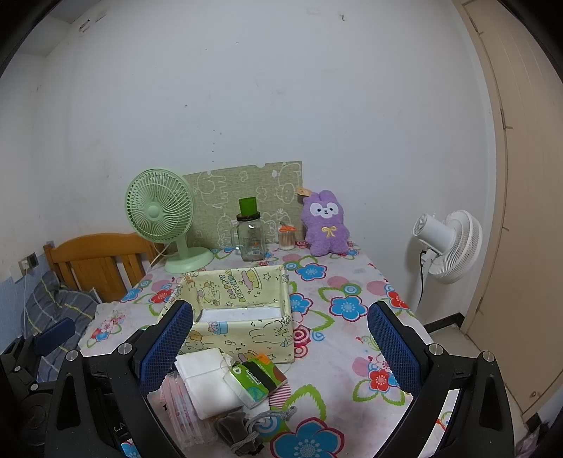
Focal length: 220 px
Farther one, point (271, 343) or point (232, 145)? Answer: point (232, 145)
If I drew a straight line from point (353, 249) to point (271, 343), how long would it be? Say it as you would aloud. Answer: forty-eight centimetres
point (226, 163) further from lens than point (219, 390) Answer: yes
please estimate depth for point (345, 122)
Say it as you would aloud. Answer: sixty-five centimetres
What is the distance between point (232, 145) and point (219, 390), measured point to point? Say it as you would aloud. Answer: sixty-nine centimetres
